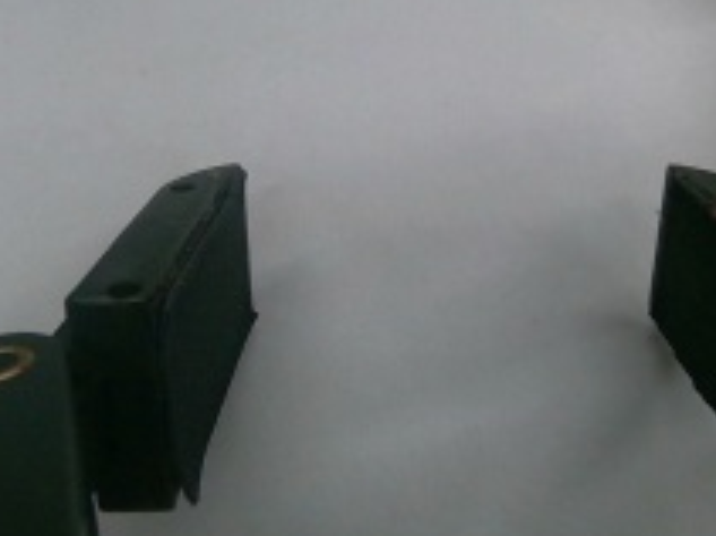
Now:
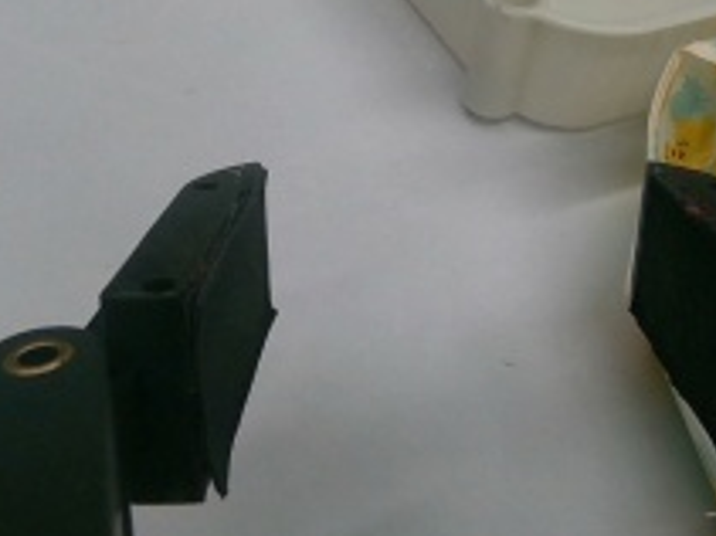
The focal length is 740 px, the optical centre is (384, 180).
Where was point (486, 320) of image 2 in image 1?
[633, 157]
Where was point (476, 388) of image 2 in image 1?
[619, 244]
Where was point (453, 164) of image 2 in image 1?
out of view
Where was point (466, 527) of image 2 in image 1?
[604, 423]
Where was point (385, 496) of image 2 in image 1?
[496, 377]
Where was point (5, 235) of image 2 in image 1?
[16, 30]
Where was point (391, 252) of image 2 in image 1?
[506, 65]
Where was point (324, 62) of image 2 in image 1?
out of view
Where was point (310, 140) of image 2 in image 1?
out of view
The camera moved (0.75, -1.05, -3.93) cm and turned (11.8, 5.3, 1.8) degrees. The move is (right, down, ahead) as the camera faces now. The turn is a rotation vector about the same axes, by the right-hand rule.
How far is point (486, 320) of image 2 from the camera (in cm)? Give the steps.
In image 1: (633, 157)
Lens distortion: small
Without the rotation = (633, 157) rotated by (-11.8, -5.3, -1.8) degrees = (563, 303)
Disparity in x = 563 − 486 = 77 px
Pixels from centre = 563 − 384 = 179 px
Depth = (focal length × move right − pixels from centre × move ahead) ÷ disparity = (740 × 0.75 − 179 × (-3.93)) ÷ 77 = (555 − (-703.47)) ÷ 77 = 1258.47 ÷ 77 = 16.3 cm
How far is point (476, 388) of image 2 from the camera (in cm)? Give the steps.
In image 1: (619, 244)
Lens distortion: small
Without the rotation = (619, 244) rotated by (-11.8, -5.3, -1.8) degrees = (557, 392)
Disparity in x = 557 − 476 = 81 px
Pixels from centre = 557 − 384 = 173 px
Depth = (focal length × move right − pixels from centre × move ahead) ÷ disparity = (740 × 0.75 − 173 × (-3.93)) ÷ 81 = (555 − (-679.89)) ÷ 81 = 1234.89 ÷ 81 = 15.2 cm
